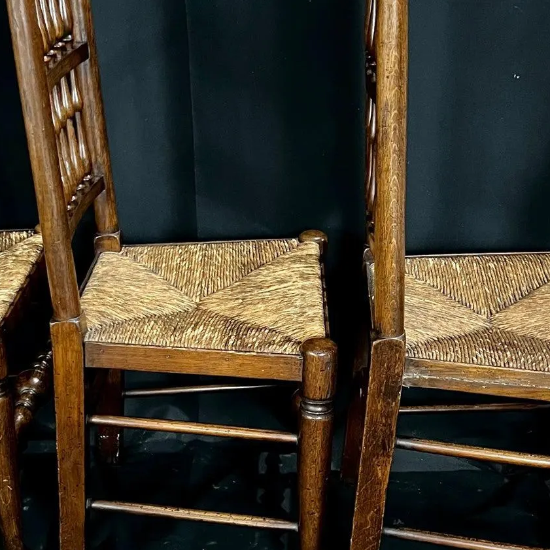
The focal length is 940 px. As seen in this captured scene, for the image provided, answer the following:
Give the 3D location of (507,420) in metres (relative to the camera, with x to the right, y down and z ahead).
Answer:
(0.50, 0.31, 2.03)

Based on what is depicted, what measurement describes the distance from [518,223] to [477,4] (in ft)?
1.40

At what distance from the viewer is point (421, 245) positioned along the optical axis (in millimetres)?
1876

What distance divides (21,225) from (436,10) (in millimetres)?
940

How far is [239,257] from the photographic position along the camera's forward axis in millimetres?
1720

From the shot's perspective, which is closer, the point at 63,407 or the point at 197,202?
the point at 63,407

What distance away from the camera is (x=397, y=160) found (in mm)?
1265

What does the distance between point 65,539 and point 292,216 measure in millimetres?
765

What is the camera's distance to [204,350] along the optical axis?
1.42 m

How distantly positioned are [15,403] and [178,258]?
0.40m

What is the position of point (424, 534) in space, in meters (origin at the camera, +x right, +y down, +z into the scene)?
(0.24, 0.42, 1.51)

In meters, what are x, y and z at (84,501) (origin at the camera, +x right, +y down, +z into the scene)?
(-0.32, 0.39, 1.56)

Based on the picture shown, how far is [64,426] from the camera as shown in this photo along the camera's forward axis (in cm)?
150

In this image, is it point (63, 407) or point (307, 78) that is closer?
point (63, 407)

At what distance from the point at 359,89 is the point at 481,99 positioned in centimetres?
22

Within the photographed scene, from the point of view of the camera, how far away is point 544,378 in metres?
1.36

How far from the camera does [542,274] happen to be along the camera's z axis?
1.66 m

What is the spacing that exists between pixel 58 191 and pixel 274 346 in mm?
394

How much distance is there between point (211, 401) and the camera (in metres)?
2.06

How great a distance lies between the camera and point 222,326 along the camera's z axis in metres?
1.47
